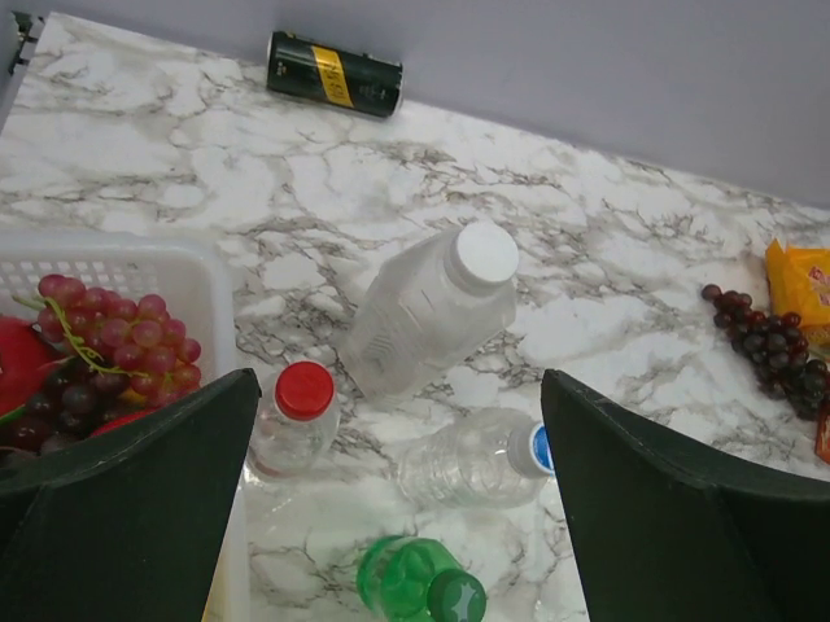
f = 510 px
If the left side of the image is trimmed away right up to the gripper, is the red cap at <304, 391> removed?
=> yes
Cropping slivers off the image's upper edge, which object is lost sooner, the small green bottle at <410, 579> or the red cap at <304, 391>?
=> the red cap
